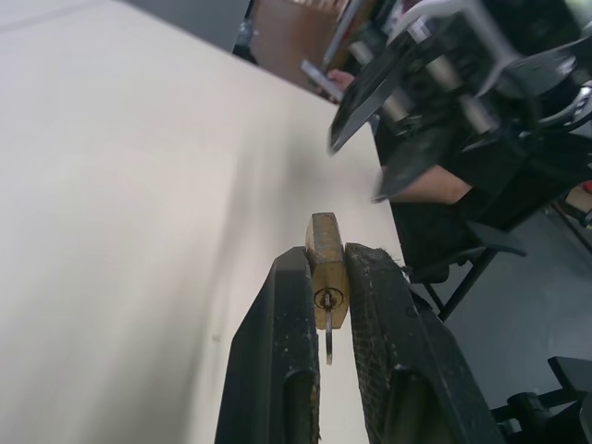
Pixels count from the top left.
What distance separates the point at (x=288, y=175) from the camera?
36.5 cm
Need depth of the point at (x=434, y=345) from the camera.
6.2 cm
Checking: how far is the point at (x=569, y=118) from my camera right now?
34.3 cm
